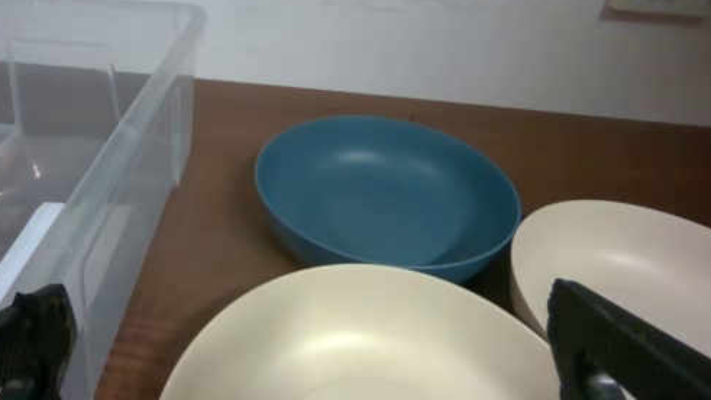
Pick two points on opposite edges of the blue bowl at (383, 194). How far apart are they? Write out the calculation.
True size ~ 19.4 cm
Edges: (256, 180), (520, 212)
Size in pixels = sqrt((520 - 256)**2 + (212 - 180)**2) = 266 px
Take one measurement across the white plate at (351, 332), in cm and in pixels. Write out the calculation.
True size ~ 17.1 cm
Edges: (202, 332), (532, 332)
Size in pixels = 532 - 202 = 330 px
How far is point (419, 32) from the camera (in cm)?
58.6
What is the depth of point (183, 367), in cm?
21.9
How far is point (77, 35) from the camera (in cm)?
43.4
